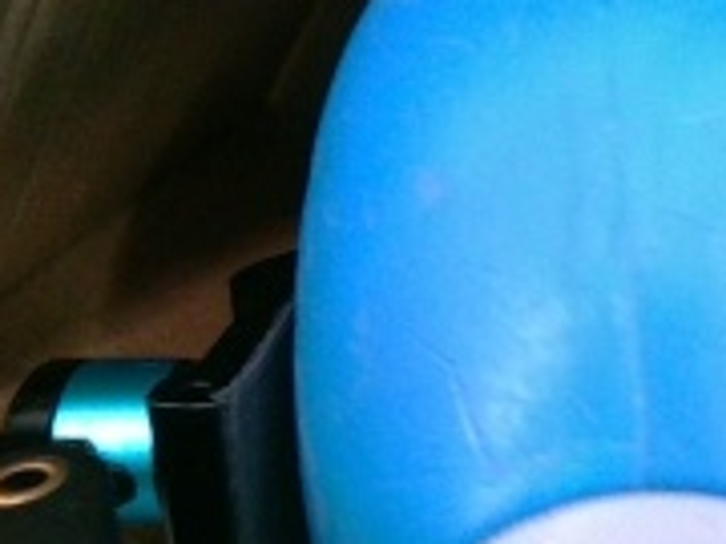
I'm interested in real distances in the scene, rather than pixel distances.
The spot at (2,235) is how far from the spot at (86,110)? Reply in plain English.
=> Straight-line distance, the spot at (86,110) to the spot at (2,235): 17 millimetres.
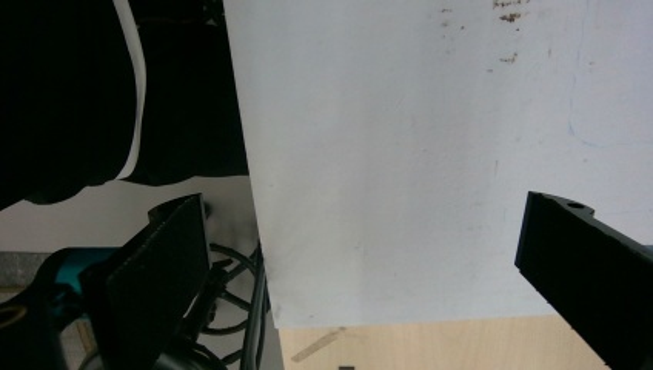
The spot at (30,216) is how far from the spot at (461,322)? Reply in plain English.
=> Straight-line distance, the spot at (461,322) to the spot at (30,216): 1314 millimetres.
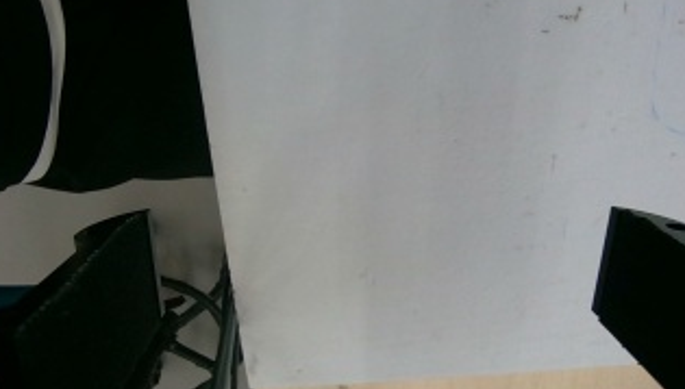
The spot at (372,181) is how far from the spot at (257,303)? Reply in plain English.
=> Straight-line distance, the spot at (257,303) to the spot at (372,181): 134 millimetres.
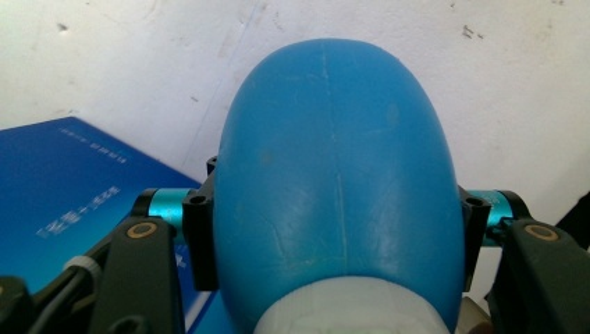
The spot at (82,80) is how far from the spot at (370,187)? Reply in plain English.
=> Straight-line distance, the spot at (370,187) to the spot at (82,80): 243 millimetres.
